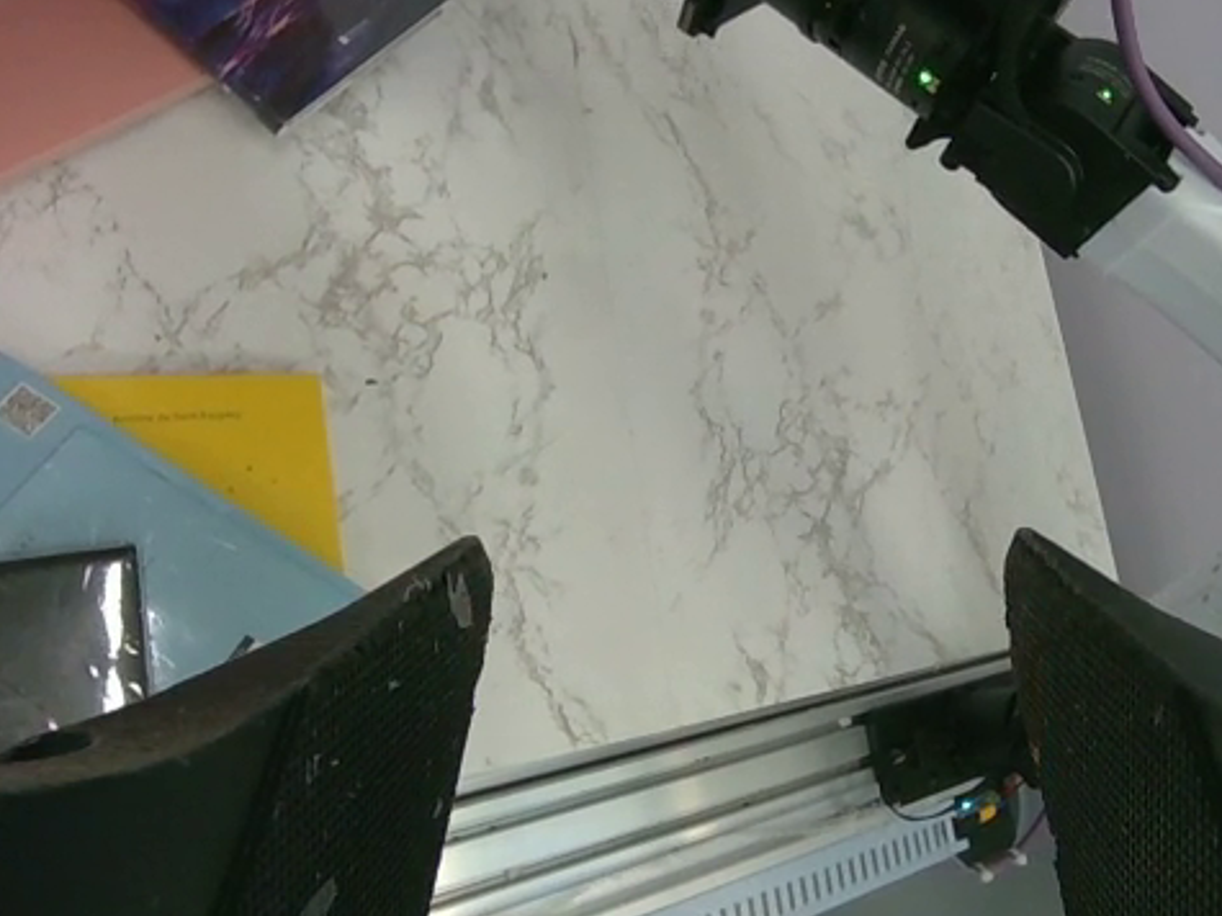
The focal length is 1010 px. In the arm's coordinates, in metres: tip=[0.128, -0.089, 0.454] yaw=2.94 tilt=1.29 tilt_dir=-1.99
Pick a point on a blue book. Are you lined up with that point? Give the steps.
Blue book: at (21, 472)
Spot straight below the gripper: (213, 717)
Offset right in the picture ≈ -0.099 m
Offset up in the picture ≈ 0.100 m
Picture right, in the arm's axes = (cos(yaw), sin(yaw)) = (cos(2.94), sin(2.94)) = (-0.980, 0.200)
Picture up, in the arm's axes = (-sin(yaw), cos(yaw)) = (-0.200, -0.980)
Move = offset right × picture right + offset up × picture up = -0.099 × (-0.980, 0.200) + 0.100 × (-0.200, -0.980) = (0.077, -0.118) m
Goal = tip + move = (0.128, -0.089) + (0.077, -0.118) = (0.205, -0.207) m
Distance to move = √(0.077² + (-0.118)²) = 0.141 m
Lined up (within 0.02 m)? 0.141 ≥ 0.02, so no
